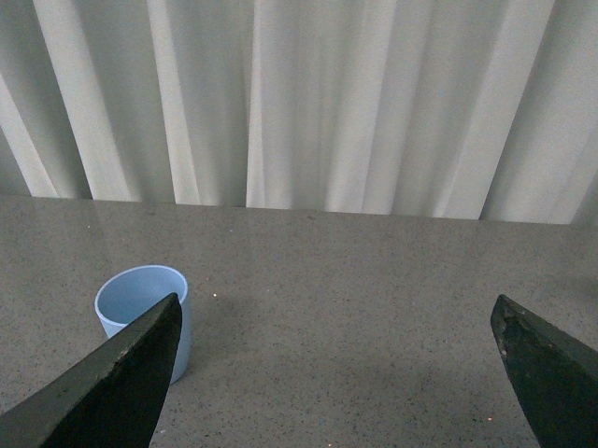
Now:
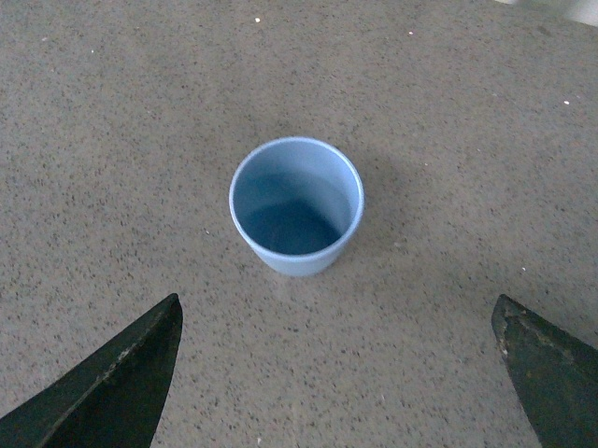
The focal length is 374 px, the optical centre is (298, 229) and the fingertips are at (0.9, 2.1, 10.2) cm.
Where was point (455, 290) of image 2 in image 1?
[289, 365]
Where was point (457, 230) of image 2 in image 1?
[282, 327]
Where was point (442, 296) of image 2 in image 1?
[280, 372]
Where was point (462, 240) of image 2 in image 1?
[286, 333]
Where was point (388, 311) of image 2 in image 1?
[240, 393]
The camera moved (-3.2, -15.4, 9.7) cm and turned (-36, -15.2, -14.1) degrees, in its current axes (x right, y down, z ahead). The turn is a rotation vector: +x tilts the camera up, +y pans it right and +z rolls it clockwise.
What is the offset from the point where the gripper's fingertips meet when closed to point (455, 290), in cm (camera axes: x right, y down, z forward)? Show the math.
In image 1: (289, 365)
Lens distortion: small
Corrected for the turn = (289, 365) rotated by (36, 15.2, 14.1) degrees = (388, 130)
Disparity in y = 130 - 290 = -160 px
Pixels from centre = 130 - 229 = -99 px
Depth = (focal length × move down - pixels from centre × move ahead) / disparity = (374 × (-15.4) - (-99) × 9.7) / (-160) = (-5759.6 - (-960.3)) / (-160) = -4799.3 / (-160) = 30.0 cm
Right of the camera ≈ 12.7 cm
Down from the camera ≈ 5.0 cm
Offset = (right, down, depth) - fingertips = (12.7, 5.0, 30.0) - (0.9, 2.1, 10.2) = (11.8, 2.9, 19.8) cm
Is that point where the fingertips would close? no
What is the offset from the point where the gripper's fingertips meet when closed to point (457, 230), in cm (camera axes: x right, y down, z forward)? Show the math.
In image 1: (282, 327)
Lens distortion: small
Corrected for the turn = (282, 327) rotated by (36, 15.2, 14.1) degrees = (393, 90)
Disparity in y = 90 - 230 = -140 px
Pixels from centre = 90 - 229 = -139 px
Depth = (focal length × move down - pixels from centre × move ahead) / disparity = (374 × (-15.4) - (-139) × 9.7) / (-140) = (-5759.6 - (-1348.3)) / (-140) = -4411.3 / (-140) = 31.5 cm
Right of the camera = (x - centre x) × depth / focal length = (457 - 298) × 31.5 / 374 = 13.4 cm
Down from the camera = (y - centre y) × depth / focal length = (230 - 229) × 31.5 / 374 = 0.1 cm
Offset = (right, down, depth) - fingertips = (13.4, 0.1, 31.5) - (0.9, 2.1, 10.2) = (12.5, -2.0, 21.3) cm
Is that point where the fingertips would close? no
